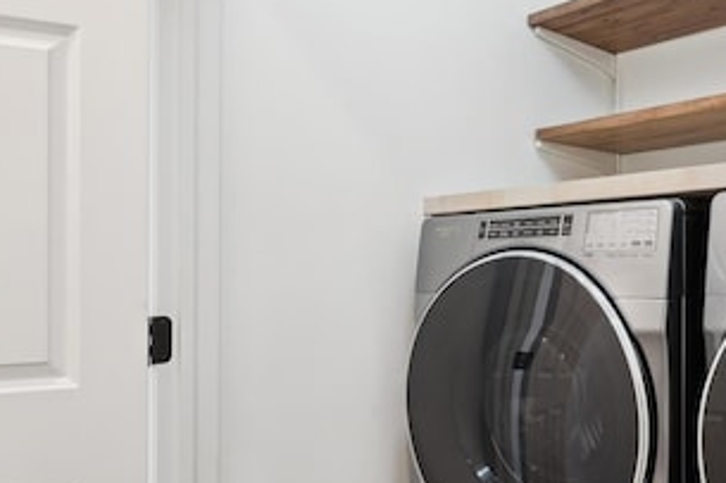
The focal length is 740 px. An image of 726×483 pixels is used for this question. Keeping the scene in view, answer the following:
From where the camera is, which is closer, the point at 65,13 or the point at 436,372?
the point at 65,13

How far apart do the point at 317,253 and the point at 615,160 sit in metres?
1.12

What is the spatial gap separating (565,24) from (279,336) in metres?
1.21

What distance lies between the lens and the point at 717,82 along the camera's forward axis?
2.01 metres

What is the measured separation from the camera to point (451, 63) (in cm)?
193

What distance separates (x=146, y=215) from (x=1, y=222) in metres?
0.21

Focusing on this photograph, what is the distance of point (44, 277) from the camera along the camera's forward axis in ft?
4.26

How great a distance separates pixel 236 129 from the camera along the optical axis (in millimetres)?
1591

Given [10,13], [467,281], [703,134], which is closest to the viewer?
[10,13]

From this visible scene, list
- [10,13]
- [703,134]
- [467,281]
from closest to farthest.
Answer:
[10,13] < [467,281] < [703,134]

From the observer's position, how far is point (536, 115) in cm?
210

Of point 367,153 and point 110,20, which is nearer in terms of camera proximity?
point 110,20

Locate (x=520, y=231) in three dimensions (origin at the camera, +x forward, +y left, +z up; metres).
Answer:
(1.46, -0.32, 0.02)

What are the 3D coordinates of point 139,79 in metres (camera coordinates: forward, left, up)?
(1.37, 0.37, 0.27)

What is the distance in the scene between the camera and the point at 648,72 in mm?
2204

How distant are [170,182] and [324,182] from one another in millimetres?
350

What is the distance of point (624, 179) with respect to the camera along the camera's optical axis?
130 cm

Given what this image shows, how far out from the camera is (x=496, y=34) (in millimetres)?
2019

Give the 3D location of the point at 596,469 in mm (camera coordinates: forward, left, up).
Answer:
(1246, -413, -405)

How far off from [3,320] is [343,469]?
76cm

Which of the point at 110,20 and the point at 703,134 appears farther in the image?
the point at 703,134

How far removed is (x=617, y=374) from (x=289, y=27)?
102cm

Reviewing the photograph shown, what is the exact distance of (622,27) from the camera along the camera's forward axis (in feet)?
6.79
